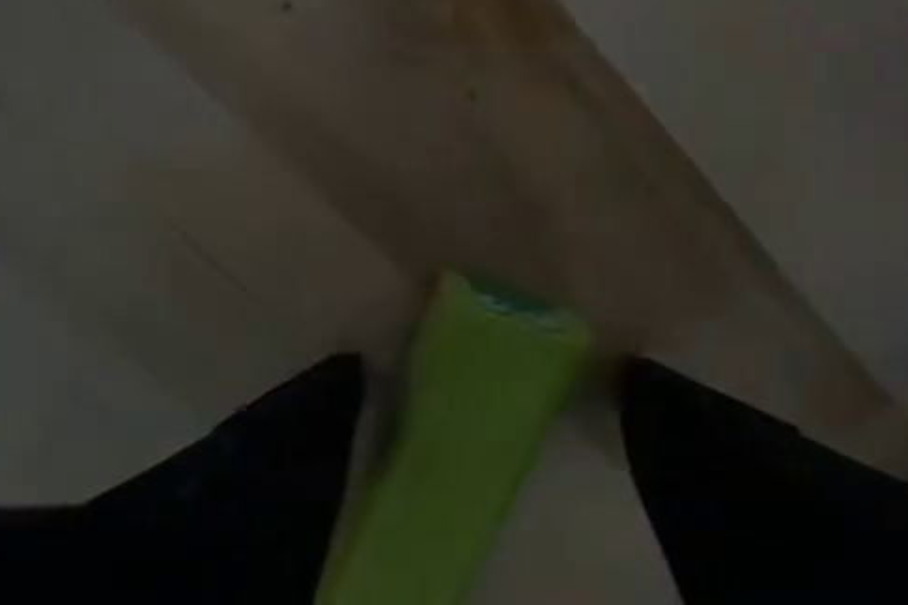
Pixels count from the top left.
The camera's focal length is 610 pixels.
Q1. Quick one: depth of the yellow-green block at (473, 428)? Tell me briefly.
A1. The yellow-green block at (473, 428) sits about 0.086 metres away.

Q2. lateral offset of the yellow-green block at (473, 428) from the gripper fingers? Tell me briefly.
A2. Best guess: 0.004 metres to the left.

